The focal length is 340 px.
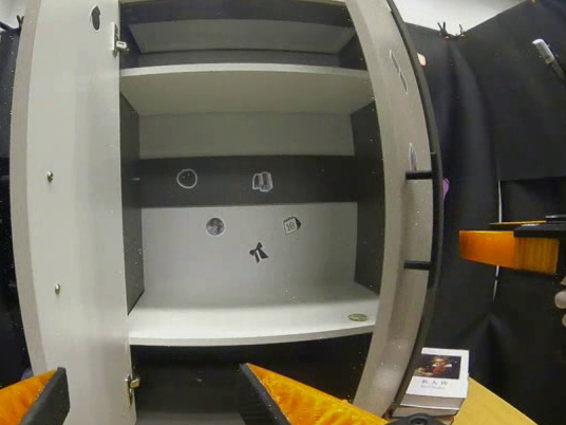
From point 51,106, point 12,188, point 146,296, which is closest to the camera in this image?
point 12,188

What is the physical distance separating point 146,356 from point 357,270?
1.681 feet

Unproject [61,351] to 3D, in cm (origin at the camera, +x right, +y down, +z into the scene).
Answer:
(-15.6, 12.2, 19.3)

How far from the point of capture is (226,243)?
0.683 metres

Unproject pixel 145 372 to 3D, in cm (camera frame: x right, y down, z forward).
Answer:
(-25.2, 37.3, 57.1)

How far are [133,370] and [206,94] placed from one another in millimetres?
531

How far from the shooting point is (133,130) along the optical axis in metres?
0.564

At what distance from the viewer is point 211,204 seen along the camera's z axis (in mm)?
670

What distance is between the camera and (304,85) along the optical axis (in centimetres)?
54.3

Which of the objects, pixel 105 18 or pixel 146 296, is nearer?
pixel 105 18

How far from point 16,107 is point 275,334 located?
43.6 centimetres

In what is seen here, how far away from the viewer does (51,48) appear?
0.617ft

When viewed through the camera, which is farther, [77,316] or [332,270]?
[332,270]

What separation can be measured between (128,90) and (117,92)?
0.349 feet

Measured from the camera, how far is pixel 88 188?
0.912ft

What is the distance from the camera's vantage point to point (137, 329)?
425 millimetres

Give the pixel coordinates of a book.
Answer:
[435,379]

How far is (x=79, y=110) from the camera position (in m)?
0.255
